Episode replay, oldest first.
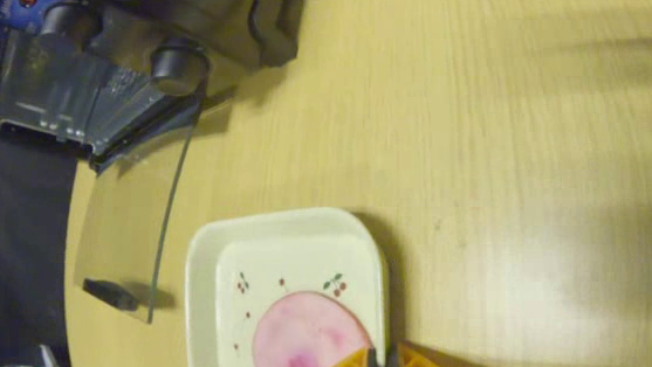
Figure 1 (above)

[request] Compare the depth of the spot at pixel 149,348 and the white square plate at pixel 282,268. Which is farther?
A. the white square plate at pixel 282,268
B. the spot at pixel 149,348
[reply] B
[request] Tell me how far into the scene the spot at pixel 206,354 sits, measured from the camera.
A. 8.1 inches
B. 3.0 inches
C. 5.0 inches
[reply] A
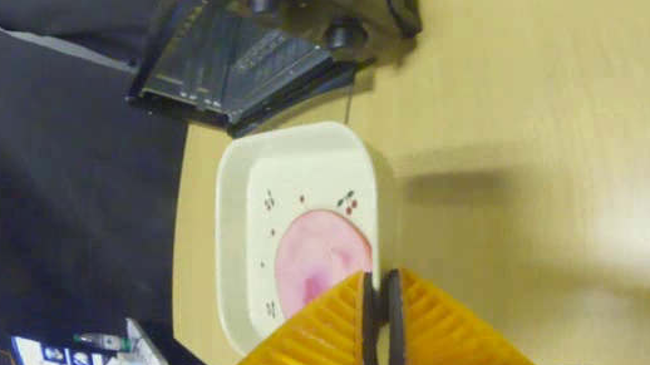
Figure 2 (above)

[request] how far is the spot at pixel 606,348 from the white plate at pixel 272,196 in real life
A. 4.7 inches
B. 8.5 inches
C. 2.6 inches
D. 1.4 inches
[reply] B
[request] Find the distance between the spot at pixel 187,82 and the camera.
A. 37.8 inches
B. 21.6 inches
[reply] B
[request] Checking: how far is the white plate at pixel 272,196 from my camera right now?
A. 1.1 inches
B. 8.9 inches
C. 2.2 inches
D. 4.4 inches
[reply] B
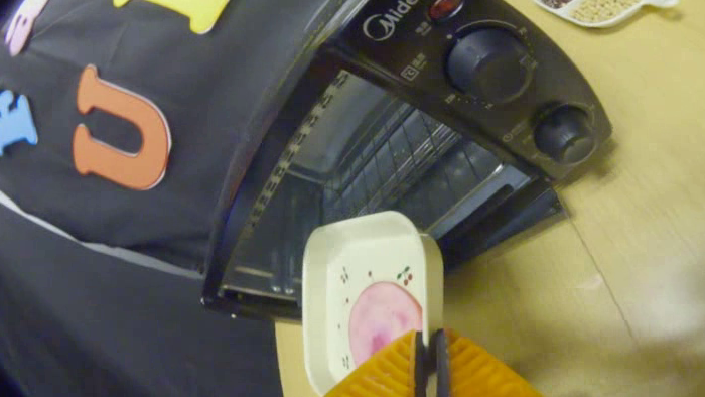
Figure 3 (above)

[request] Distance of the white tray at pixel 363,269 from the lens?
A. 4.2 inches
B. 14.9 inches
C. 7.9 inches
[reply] C
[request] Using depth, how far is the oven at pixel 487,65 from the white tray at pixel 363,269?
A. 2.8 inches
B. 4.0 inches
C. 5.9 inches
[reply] C
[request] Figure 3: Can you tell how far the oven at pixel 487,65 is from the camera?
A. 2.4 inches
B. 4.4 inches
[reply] B
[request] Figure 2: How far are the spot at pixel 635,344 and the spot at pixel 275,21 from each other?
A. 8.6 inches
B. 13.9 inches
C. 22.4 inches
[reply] B
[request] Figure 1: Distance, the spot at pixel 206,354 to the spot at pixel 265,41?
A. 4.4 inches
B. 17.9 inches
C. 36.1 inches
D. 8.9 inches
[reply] D
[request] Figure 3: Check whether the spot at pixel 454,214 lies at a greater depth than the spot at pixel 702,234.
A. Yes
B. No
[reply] A
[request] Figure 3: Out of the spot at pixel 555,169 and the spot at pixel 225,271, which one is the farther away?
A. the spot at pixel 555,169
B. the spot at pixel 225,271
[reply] B
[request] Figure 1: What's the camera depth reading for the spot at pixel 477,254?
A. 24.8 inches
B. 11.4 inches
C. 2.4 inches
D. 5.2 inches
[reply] D
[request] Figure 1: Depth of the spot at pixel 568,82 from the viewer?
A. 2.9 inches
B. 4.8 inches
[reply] B
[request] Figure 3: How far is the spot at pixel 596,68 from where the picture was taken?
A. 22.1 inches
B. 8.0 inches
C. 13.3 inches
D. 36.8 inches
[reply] B
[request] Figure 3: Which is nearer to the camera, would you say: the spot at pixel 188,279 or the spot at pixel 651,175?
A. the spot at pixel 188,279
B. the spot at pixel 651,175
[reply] B
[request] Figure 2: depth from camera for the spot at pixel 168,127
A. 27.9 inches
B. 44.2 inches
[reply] B
